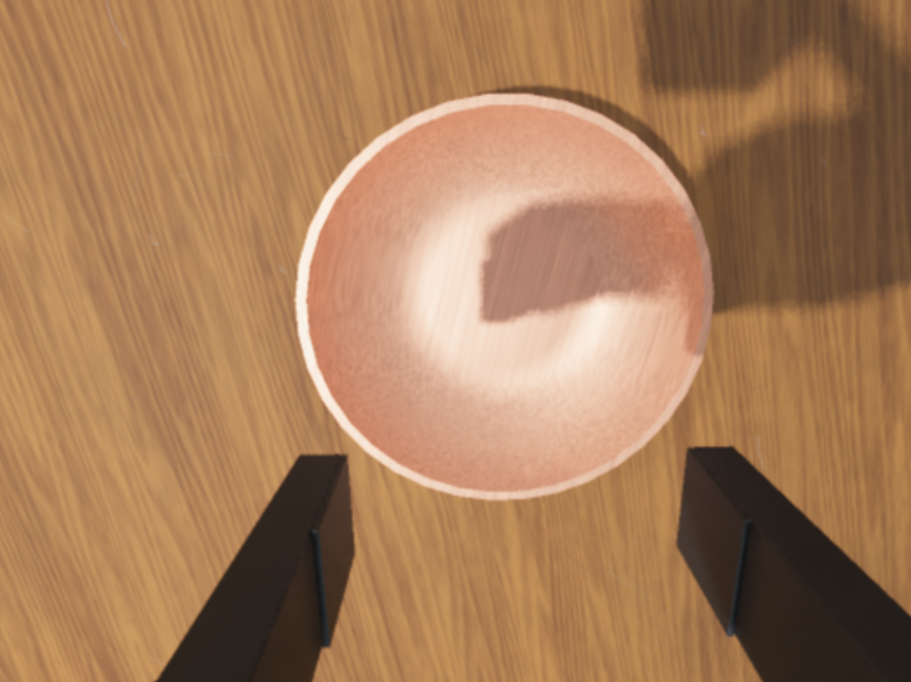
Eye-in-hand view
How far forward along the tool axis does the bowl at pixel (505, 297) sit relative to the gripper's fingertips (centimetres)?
10.2 cm.

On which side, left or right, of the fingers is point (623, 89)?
Right.

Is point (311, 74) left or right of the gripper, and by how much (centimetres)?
6.2 cm to the left.

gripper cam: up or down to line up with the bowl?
Up.

